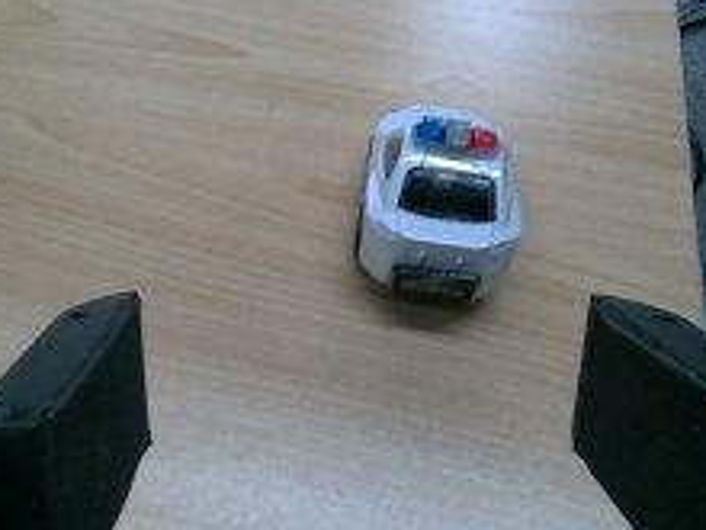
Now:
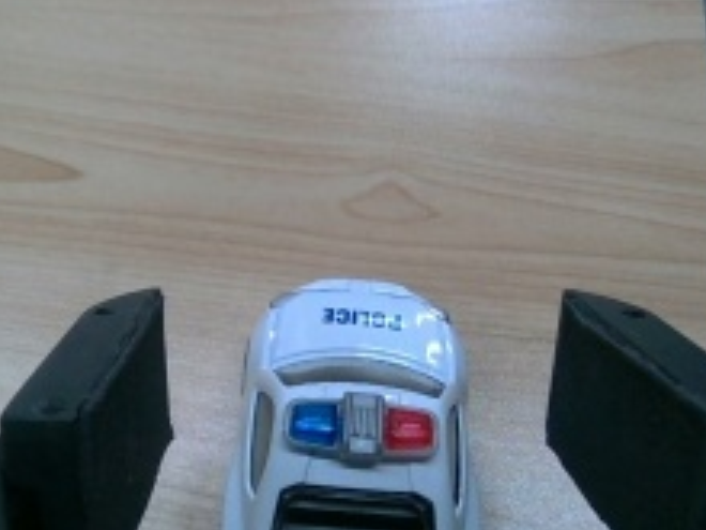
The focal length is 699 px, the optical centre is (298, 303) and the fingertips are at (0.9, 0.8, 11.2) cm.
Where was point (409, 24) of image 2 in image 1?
out of view
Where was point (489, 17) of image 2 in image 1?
out of view
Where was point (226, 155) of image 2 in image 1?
[345, 52]
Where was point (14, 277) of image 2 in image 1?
[205, 107]
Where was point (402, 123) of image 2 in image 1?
[462, 43]
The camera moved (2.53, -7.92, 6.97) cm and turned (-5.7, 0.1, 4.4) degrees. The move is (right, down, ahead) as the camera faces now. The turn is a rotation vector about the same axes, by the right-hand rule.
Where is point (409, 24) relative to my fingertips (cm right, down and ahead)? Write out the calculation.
In image 1: out of view, so can't triangulate
Depth by eye ~ 18.9 cm
Right of the camera = (x - centre x) * depth / focal length = (409 - 298) * 18.9 / 699 = 3.0 cm
Down from the camera = (y - centre y) * depth / focal length = (24 - 303) * 18.9 / 699 = -7.5 cm
Offset = (right, down, depth) - fingertips = (3.0, -7.5, 18.9) - (0.9, 0.8, 11.2) = (2.1, -8.3, 7.7) cm
Between the fingers? no
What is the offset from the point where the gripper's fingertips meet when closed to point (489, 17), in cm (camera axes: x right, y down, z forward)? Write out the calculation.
In image 1: out of view, so can't triangulate
Depth by eye ~ 19.1 cm
Right of the camera = (x - centre x) * depth / focal length = (489 - 298) * 19.1 / 699 = 5.2 cm
Down from the camera = (y - centre y) * depth / focal length = (17 - 303) * 19.1 / 699 = -7.8 cm
Offset = (right, down, depth) - fingertips = (5.2, -7.8, 19.1) - (0.9, 0.8, 11.2) = (4.3, -8.6, 7.9) cm
Between the fingers? no
